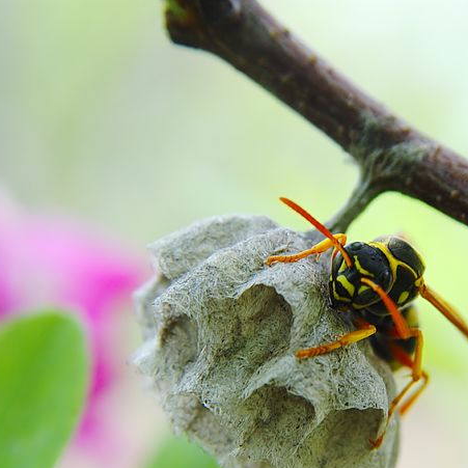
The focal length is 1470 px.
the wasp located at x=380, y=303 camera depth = 9.3 cm
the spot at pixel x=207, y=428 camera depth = 9.7 cm
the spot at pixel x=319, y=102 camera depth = 9.4 cm
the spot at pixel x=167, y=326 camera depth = 9.5 cm
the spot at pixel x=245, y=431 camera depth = 9.1 cm
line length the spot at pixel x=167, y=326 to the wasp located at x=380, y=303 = 1.4 cm
